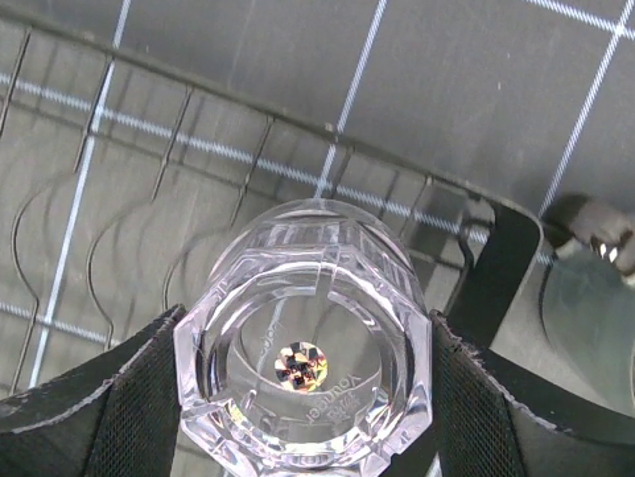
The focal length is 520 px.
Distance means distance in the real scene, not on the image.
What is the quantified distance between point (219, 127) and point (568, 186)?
167 mm

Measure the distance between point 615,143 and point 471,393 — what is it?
0.202 metres

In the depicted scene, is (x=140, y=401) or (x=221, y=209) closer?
(x=140, y=401)

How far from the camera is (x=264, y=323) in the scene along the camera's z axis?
12.5 centimetres

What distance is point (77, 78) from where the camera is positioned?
0.240 metres

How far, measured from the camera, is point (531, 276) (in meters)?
0.253

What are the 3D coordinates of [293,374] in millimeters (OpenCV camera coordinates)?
(-6, 34, 127)

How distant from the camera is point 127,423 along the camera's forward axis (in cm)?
7.1

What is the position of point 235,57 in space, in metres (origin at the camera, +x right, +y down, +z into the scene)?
(-0.037, -0.082, 0.239)

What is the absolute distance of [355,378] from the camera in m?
0.126

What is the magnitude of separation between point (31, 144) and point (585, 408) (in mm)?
253

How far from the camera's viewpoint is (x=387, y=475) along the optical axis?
22.3 centimetres

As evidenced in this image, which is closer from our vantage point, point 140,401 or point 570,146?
point 140,401

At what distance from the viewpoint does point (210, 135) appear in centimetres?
24.3

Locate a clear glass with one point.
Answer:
[309,362]

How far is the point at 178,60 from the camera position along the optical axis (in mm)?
239

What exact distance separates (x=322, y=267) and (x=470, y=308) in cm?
11.1
